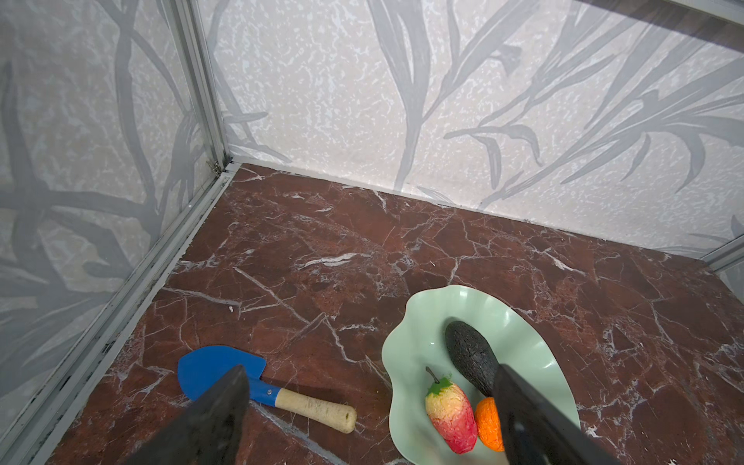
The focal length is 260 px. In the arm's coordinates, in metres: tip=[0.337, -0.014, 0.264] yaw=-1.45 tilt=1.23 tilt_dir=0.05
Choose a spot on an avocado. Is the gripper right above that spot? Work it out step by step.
Avocado: pixel (469, 349)
Spot straight below the gripper: (320, 458)
Offset right in the picture ≈ 0.170 m
Offset up in the picture ≈ 0.095 m
Picture right, in the arm's axes = (cos(yaw), sin(yaw)) = (cos(-1.45), sin(-1.45)) = (0.121, -0.993)
Picture up, in the arm's axes = (-sin(yaw), cos(yaw)) = (0.993, 0.121)
Move = offset right × picture right + offset up × picture up = 0.170 × (0.121, -0.993) + 0.095 × (0.993, 0.121) = (0.115, -0.157) m
Target = tip + move = (0.337, -0.014) + (0.115, -0.157) = (0.452, -0.171) m
Length of the move = √(0.115² + (-0.157)²) = 0.195 m
Lined up (within 0.02 m)? 0.195 ≥ 0.02, so no
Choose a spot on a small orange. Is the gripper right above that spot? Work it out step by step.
Small orange: pixel (486, 415)
Spot straight below the gripper: (320, 458)
Offset right in the picture ≈ 0.176 m
Offset up in the picture ≈ 0.031 m
Picture right, in the arm's axes = (cos(yaw), sin(yaw)) = (cos(-1.45), sin(-1.45)) = (0.121, -0.993)
Picture up, in the arm's axes = (-sin(yaw), cos(yaw)) = (0.993, 0.121)
Move = offset right × picture right + offset up × picture up = 0.176 × (0.121, -0.993) + 0.031 × (0.993, 0.121) = (0.052, -0.171) m
Target = tip + move = (0.337, -0.014) + (0.052, -0.171) = (0.389, -0.185) m
Length of the move = √(0.052² + (-0.171)²) = 0.179 m
Lined up (within 0.02 m)? 0.179 ≥ 0.02, so no
